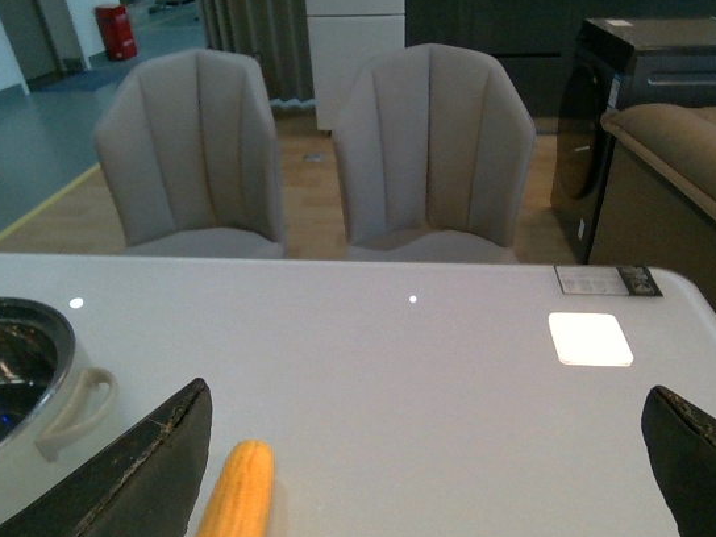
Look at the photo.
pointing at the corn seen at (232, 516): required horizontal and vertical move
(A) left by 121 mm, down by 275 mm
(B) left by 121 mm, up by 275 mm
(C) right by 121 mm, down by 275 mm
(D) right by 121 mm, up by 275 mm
(A) left by 121 mm, down by 275 mm
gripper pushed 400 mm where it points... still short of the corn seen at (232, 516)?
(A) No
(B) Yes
(A) No
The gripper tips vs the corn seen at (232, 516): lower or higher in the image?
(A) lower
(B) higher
(B) higher
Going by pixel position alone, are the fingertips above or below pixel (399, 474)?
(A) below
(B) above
(B) above
